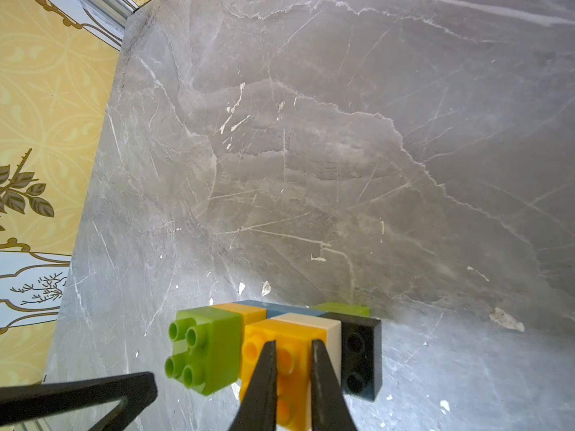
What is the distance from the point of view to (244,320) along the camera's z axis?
11.5cm

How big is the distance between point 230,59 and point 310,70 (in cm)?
11.0

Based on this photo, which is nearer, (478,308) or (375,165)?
(478,308)

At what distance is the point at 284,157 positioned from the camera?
20.3cm

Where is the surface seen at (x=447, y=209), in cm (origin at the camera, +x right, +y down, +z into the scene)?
(9.4, -0.3, 13.9)

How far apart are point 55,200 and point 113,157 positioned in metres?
0.203

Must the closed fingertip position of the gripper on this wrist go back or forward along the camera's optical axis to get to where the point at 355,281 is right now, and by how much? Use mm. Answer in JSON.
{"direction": "forward", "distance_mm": 65}

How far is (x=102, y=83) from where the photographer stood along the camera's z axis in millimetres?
488

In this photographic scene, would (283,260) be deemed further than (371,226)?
Yes

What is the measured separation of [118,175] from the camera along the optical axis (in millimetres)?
369

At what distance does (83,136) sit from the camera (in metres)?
0.479

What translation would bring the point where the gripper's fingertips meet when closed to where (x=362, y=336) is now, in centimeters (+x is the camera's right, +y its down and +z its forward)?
(3.0, -0.1, 1.0)

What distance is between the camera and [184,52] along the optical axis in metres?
0.317

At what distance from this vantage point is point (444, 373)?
129mm

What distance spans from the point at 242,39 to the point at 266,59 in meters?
0.050

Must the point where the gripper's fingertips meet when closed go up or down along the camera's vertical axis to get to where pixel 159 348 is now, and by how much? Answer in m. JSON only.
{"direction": "down", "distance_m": 0.080}

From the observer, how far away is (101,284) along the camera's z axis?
0.346 metres

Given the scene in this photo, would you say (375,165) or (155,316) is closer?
(375,165)

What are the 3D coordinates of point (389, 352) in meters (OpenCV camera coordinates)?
(0.062, 0.078, 0.144)

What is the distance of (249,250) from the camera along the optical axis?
8.24 inches

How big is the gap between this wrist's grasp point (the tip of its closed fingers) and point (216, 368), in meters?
0.036

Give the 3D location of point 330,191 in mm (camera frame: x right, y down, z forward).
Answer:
(33, -17, 178)

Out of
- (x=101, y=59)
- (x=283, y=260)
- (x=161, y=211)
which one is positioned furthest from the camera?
(x=101, y=59)

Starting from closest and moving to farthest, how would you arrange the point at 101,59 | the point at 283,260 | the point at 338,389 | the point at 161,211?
the point at 338,389
the point at 283,260
the point at 161,211
the point at 101,59

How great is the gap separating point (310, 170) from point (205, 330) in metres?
0.128

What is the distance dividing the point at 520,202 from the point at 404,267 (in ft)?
0.217

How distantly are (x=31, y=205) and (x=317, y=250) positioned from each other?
56.9 centimetres
